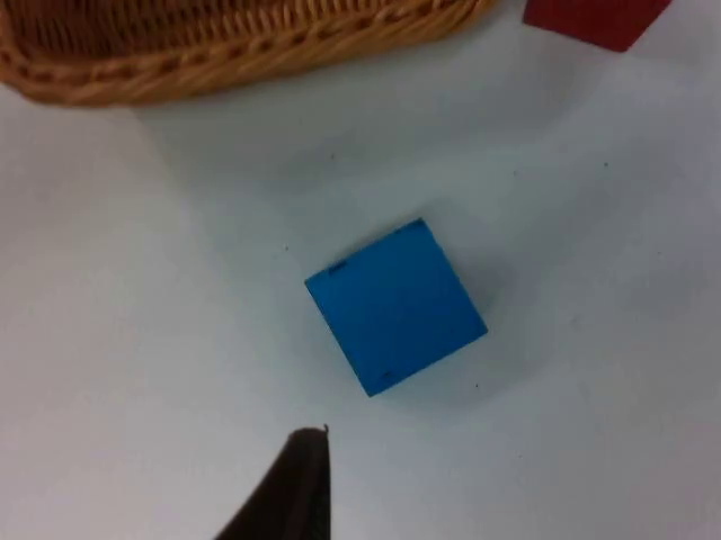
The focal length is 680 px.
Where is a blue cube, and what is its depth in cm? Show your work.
Pixel: (397, 308)
Endpoints: (337, 339), (454, 273)
Size in the image = sqrt((454 - 337)^2 + (339 - 273)^2) = 134 px
True size ≈ 4.8 cm
Distance from the camera = focal length * true size / size in the image = 680 * 4.8 / 134 = 24.4 cm
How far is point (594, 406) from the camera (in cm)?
29.0
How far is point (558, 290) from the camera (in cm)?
29.5
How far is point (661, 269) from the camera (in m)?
0.297
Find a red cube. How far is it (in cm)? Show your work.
Pixel: (612, 25)
Endpoints: (532, 25), (649, 25)
Size in the image = 649 - 532 = 117 px
True size ≈ 5.0 cm
Distance from the camera = focal length * true size / size in the image = 680 * 5.0 / 117 = 29.1 cm
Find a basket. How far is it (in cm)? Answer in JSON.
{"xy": [69, 51], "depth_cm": 26.5}
